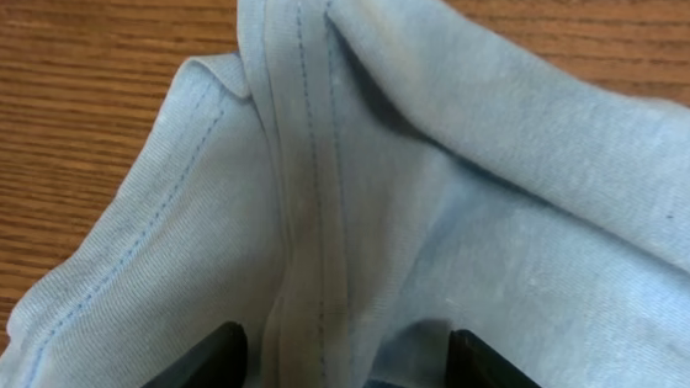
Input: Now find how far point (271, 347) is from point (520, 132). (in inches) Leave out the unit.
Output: 3.1
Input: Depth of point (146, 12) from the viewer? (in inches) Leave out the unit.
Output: 4.8
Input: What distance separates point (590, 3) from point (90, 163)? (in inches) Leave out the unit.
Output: 6.0
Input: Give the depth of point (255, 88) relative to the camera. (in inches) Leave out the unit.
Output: 4.2
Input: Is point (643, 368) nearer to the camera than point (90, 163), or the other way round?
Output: point (643, 368)
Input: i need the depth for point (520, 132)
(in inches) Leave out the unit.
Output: 3.6
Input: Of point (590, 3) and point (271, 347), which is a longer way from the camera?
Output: point (590, 3)
